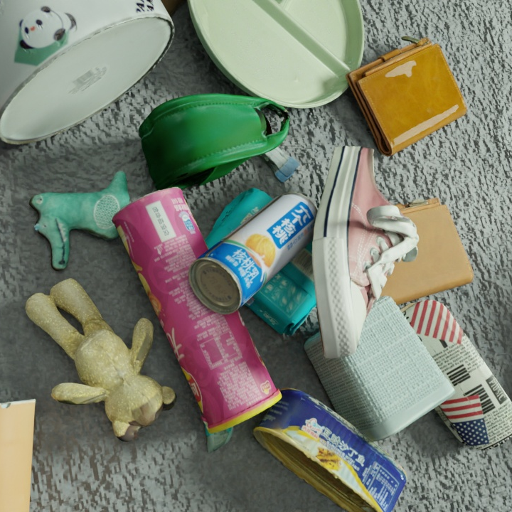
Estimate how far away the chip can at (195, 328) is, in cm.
58.3
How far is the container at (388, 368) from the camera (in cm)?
62.9
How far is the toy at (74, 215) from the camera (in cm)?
61.3
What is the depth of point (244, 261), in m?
0.542
